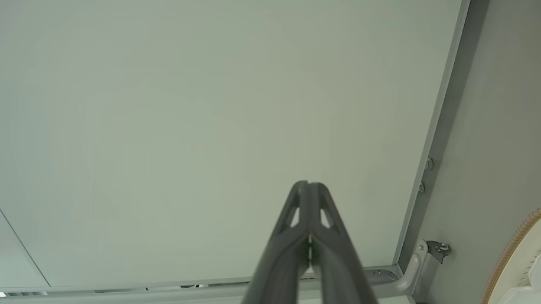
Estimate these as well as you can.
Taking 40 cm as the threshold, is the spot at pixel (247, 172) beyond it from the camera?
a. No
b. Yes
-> b
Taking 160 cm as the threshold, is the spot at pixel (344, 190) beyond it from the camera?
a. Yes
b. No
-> b
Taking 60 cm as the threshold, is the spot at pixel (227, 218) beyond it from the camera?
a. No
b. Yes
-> b
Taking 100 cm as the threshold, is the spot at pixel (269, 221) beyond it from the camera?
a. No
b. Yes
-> a
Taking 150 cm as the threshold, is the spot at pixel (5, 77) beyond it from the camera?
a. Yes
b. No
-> b
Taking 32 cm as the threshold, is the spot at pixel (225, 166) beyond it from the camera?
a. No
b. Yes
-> b
